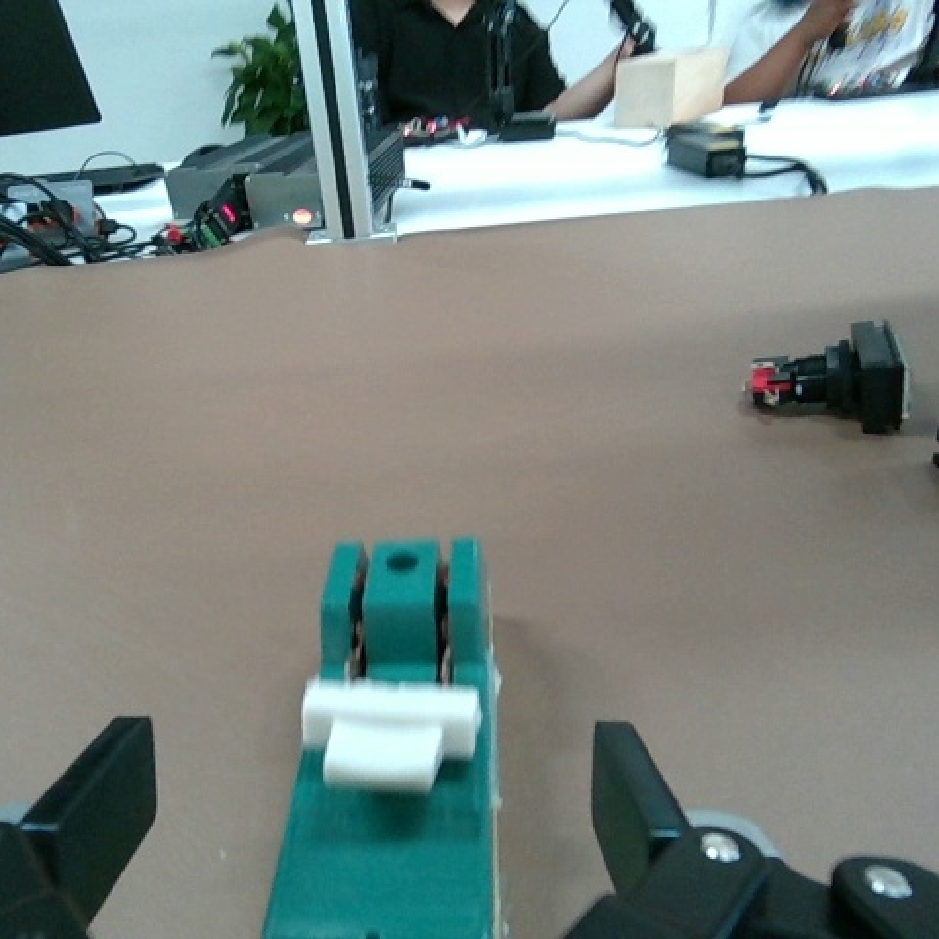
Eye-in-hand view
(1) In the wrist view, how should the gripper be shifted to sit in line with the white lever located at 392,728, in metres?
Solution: 0.004 metres to the right, 0.008 metres up
